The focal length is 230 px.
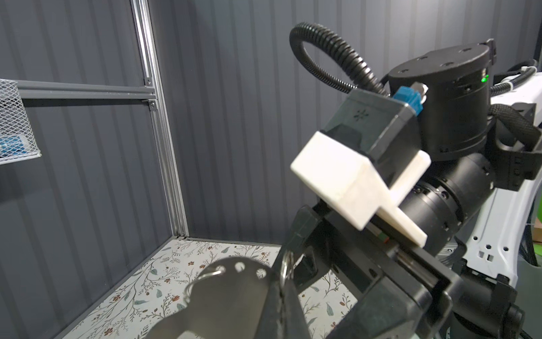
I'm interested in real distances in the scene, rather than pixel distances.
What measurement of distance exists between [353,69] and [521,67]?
0.400 m

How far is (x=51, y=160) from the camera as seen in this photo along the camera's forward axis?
492 mm

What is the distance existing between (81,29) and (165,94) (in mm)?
242

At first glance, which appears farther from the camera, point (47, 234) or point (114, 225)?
point (114, 225)

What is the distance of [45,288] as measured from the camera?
1.602ft

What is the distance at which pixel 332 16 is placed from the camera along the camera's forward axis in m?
0.558

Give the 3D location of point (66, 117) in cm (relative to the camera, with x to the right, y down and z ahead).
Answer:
(-44.7, -10.8, 51.5)

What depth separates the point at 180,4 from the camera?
650 mm

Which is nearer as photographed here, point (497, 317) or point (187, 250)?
point (497, 317)

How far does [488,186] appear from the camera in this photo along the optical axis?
16.7 cm

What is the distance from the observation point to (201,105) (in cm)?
71.9

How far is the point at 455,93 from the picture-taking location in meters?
0.129

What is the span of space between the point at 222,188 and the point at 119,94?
37.8 centimetres

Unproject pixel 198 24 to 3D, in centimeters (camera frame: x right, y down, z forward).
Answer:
(-20.8, -38.7, 65.3)

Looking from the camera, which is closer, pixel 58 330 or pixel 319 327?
pixel 319 327

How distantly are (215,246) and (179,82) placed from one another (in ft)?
1.608

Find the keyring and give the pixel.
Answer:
[230,305]

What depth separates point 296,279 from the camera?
0.585 ft
